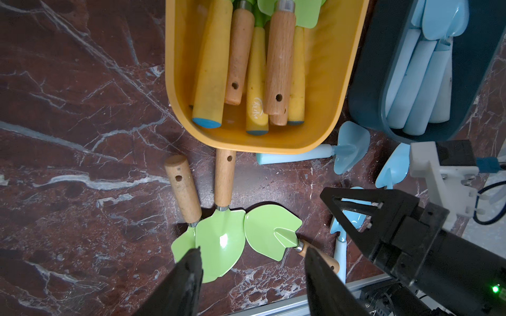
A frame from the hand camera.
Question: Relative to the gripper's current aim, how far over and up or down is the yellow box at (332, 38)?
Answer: right by 87 millimetres / up by 109 millimetres

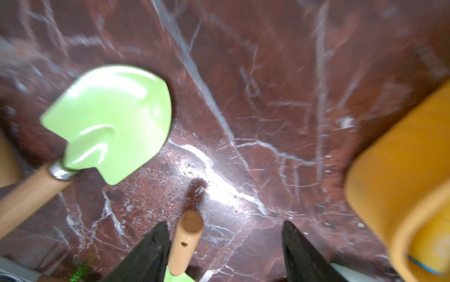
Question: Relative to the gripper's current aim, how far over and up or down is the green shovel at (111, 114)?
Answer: left by 93 millimetres / up by 47 millimetres

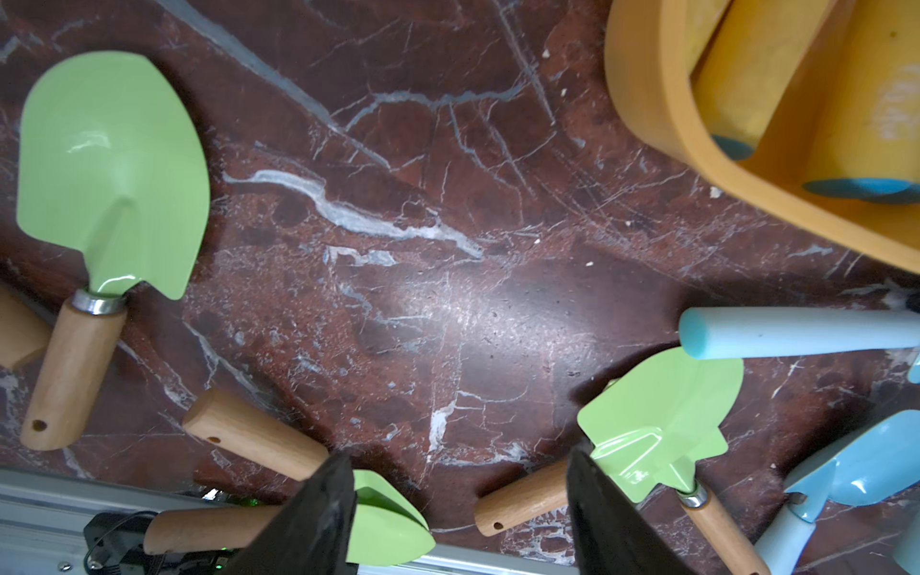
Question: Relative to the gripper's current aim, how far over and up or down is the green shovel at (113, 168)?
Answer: left by 158 millimetres / up by 66 millimetres

